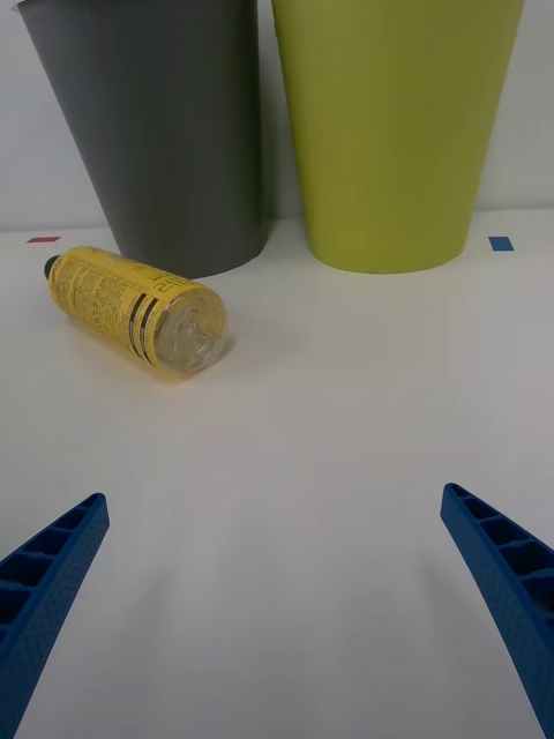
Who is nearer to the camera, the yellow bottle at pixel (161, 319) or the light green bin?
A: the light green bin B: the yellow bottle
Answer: B
